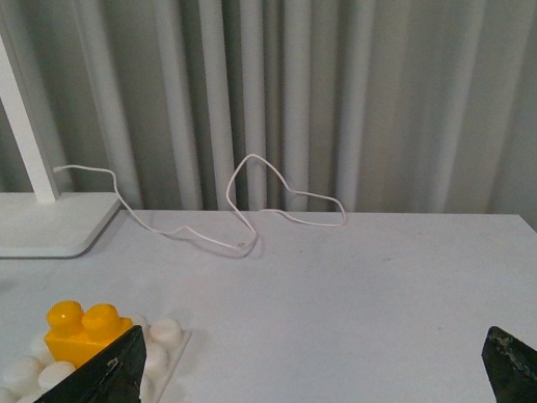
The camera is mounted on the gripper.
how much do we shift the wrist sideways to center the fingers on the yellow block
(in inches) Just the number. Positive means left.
6.0
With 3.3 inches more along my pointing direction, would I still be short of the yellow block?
yes
